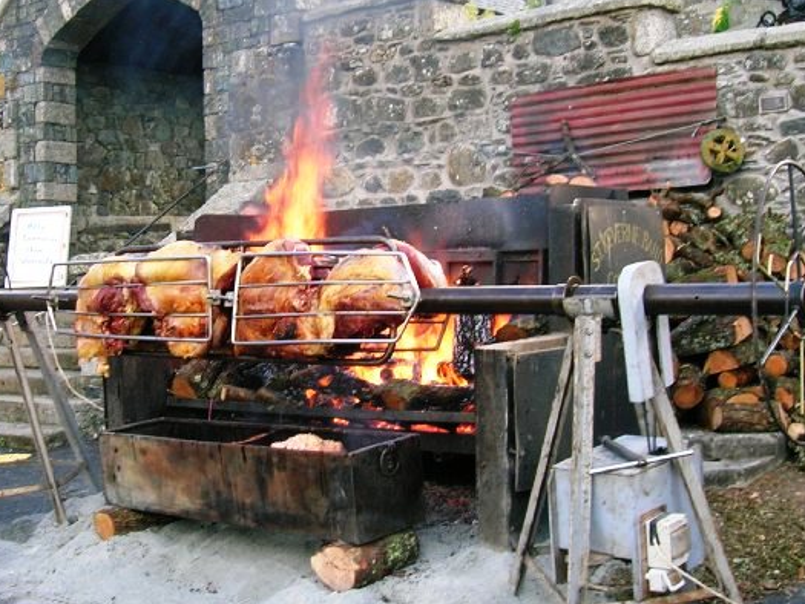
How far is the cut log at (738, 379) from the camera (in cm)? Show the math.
Opposite edges: (716, 383), (755, 374)
Physical size ≈ 26.2 cm
Size in the image = √((755 - 716)² + (383 - 374)²) = 40 px
Focal length ≈ 1160 px
Distance from the camera = focal length · physical size / size in the image = 1160 · 26.2 / 40 = 759.8 cm
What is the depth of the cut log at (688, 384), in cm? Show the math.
Opposite edges: (688, 363), (688, 411)
Physical size ≈ 31.0 cm
Size in the image = 411 - 363 = 48 px
Distance from the camera = focal length · physical size / size in the image = 1160 · 31.0 / 48 = 749.2 cm
